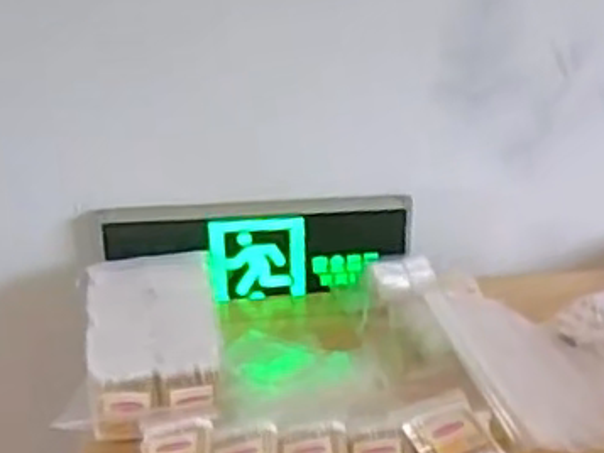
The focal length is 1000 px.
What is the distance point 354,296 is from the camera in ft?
3.610

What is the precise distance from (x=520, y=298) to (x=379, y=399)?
31.2 centimetres

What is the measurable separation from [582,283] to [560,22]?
0.292m

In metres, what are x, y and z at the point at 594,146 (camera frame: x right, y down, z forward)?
(0.320, -0.088, 1.078)

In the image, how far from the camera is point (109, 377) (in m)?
0.873

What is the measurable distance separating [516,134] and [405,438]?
1.434 ft

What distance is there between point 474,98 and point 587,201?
0.170 m

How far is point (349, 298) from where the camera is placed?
3.616 feet

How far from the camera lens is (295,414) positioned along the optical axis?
892mm

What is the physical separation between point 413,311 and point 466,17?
33.4cm

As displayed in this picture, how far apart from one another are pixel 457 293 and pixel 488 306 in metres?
0.035

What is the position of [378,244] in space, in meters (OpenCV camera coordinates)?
(0.085, 0.020, 1.108)

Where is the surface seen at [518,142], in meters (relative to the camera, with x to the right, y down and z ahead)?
(0.240, -0.092, 1.095)

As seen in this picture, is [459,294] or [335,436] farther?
[459,294]

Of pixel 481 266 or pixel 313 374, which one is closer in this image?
pixel 313 374

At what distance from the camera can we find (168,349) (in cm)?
88.2

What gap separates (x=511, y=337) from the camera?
0.992 metres

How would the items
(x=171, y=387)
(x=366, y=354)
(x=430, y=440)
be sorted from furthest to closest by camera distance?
(x=366, y=354), (x=171, y=387), (x=430, y=440)

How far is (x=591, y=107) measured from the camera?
1068 millimetres

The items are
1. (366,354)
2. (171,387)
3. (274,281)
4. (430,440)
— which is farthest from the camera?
(274,281)

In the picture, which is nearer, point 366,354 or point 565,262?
point 366,354

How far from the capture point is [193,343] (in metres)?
0.888

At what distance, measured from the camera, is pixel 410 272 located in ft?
3.473
